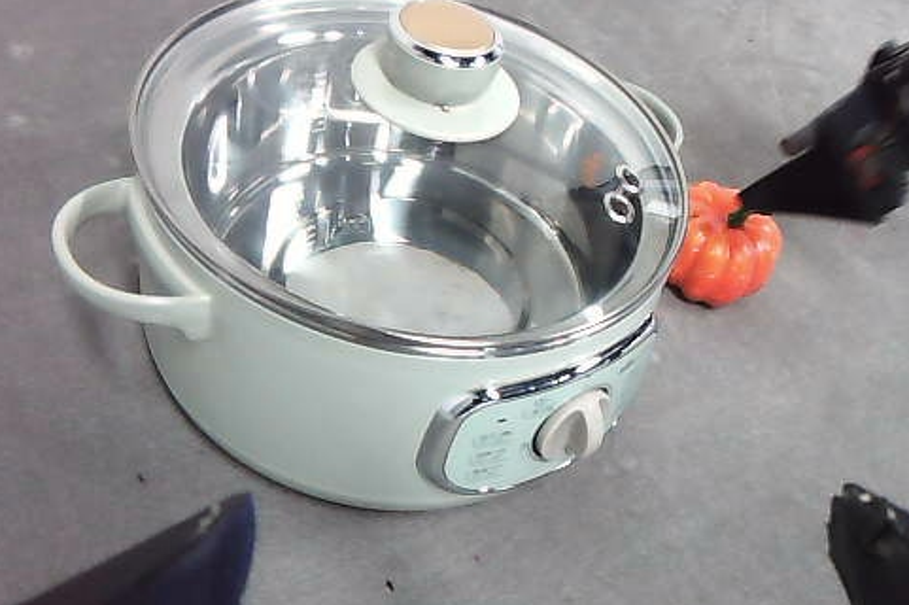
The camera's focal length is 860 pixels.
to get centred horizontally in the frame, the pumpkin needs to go left.
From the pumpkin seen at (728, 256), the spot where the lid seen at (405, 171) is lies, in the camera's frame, 0.193 m to the left, 0.044 m up and 0.045 m back.
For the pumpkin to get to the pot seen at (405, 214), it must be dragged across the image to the left.
